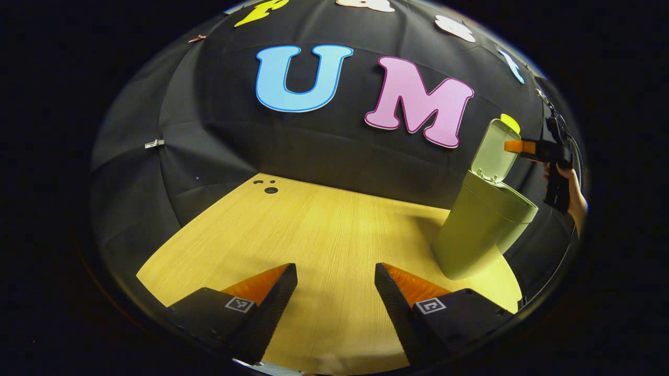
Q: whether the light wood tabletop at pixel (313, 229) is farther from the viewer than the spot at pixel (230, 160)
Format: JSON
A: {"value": false}
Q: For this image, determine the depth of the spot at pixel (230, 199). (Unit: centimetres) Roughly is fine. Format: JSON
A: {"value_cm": 52}
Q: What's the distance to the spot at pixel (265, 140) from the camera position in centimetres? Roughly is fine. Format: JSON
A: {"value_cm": 59}
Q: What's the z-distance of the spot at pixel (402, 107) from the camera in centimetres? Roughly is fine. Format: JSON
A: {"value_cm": 45}
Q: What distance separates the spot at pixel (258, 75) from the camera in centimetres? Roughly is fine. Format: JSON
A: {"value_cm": 41}
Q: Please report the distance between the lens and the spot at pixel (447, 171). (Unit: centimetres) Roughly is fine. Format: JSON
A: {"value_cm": 53}
